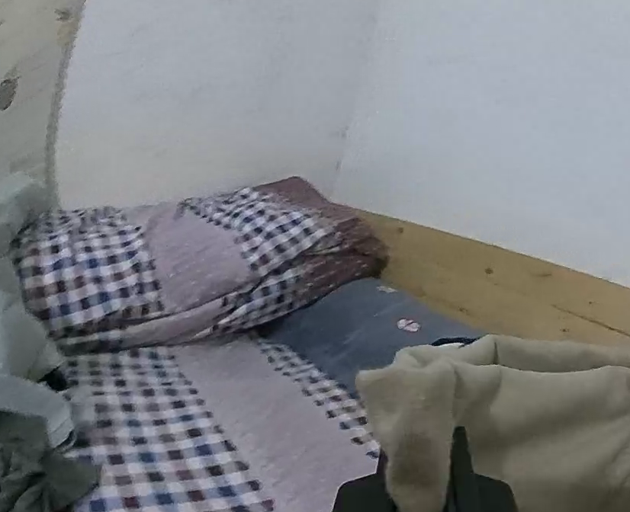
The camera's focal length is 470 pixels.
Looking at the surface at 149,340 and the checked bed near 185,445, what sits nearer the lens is the checked bed near 185,445.
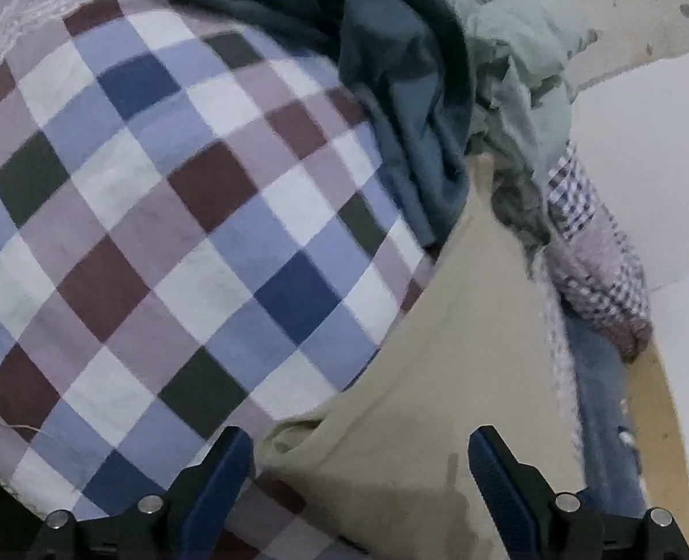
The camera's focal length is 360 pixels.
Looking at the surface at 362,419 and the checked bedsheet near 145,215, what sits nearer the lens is the checked bedsheet near 145,215.
